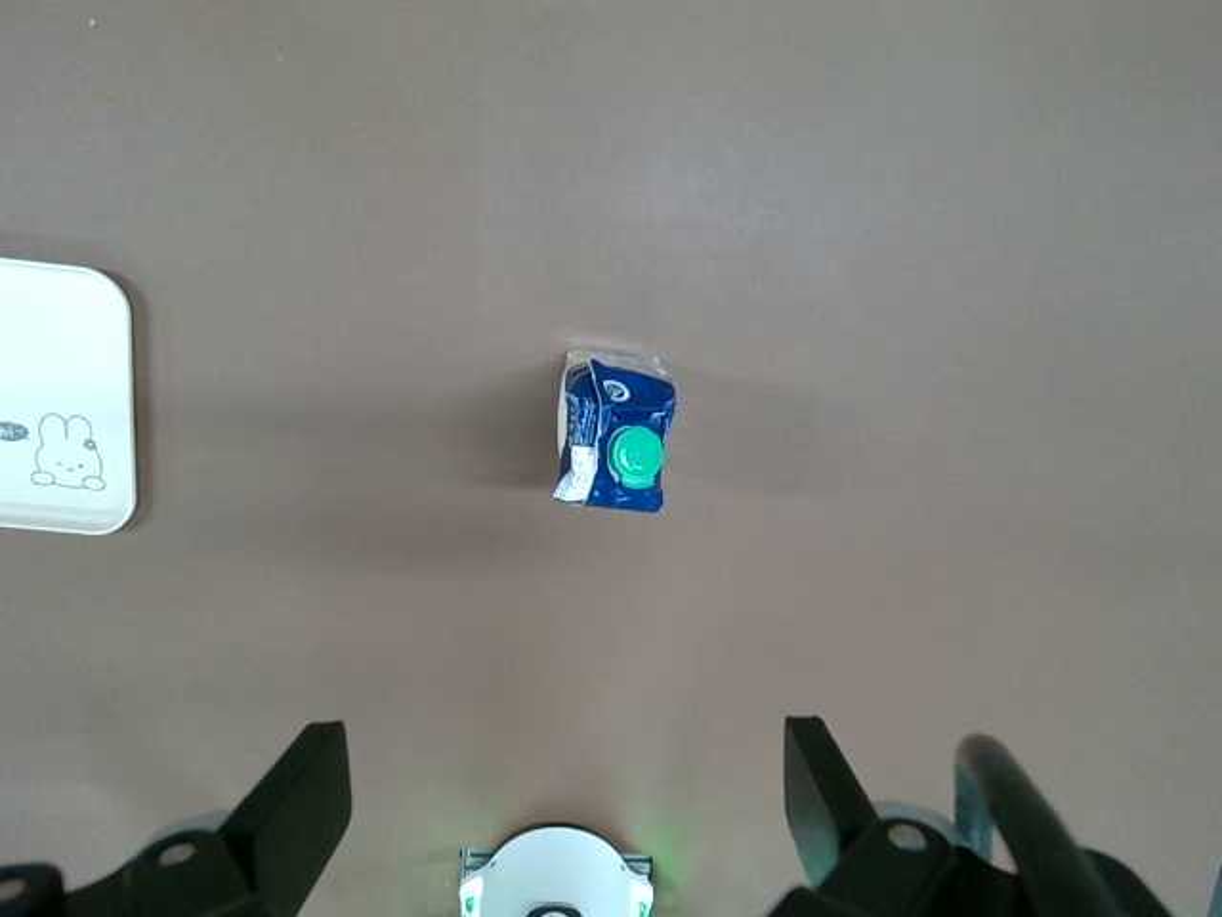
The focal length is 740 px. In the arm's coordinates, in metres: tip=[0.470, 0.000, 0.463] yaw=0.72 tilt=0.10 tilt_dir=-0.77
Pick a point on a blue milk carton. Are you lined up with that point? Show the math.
Blue milk carton: pixel (617, 396)
Where the gripper would land: (588, 464)
Error right in the image ~ 0.018 m
Error up in the image ~ 0.037 m
Image right, in the arm's axes = (cos(yaw), sin(yaw)) = (cos(0.72), sin(0.72)) = (0.752, 0.659)
Image up, in the arm's axes = (-sin(yaw), cos(yaw)) = (-0.659, 0.752)
Move = error right * image right + error up * image up = 0.018 * (0.752, 0.659) + 0.037 * (-0.659, 0.752) = (-0.011, 0.040) m
New position = tip + move = (0.470, 0.000) + (-0.011, 0.040) = (0.459, 0.040) m
Length of the move = sqrt((-0.011)**2 + 0.040**2) = 0.041 m
Lined up (within 0.02 m)? 0.041 >= 0.02, so no
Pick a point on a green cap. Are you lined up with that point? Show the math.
Green cap: pixel (634, 453)
Where the gripper would land: (588, 464)
Error right in the image ~ 0.027 m
Error up in the image ~ 0.006 m
Image right, in the arm's axes = (cos(yaw), sin(yaw)) = (cos(0.72), sin(0.72)) = (0.752, 0.659)
Image up, in the arm's axes = (-sin(yaw), cos(yaw)) = (-0.659, 0.752)
Move = error right * image right + error up * image up = 0.027 * (0.752, 0.659) + 0.006 * (-0.659, 0.752) = (0.016, 0.022) m
New position = tip + move = (0.470, 0.000) + (0.016, 0.022) = (0.486, 0.022) m
Length of the move = sqrt(0.016**2 + 0.022**2) = 0.027 m
Lined up (within 0.02 m)? 0.027 >= 0.02, so no
